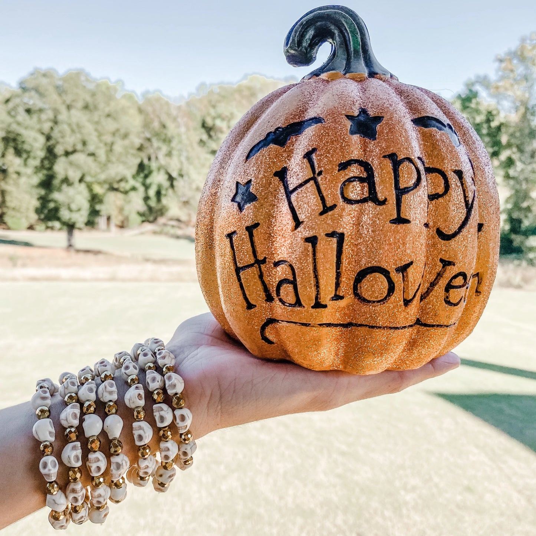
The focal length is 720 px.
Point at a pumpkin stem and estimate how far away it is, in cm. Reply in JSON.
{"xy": [339, 39], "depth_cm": 41.4}
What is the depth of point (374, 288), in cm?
37.1
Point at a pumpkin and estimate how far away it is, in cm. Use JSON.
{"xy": [348, 215], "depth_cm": 36.7}
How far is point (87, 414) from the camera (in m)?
0.356
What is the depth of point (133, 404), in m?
0.362
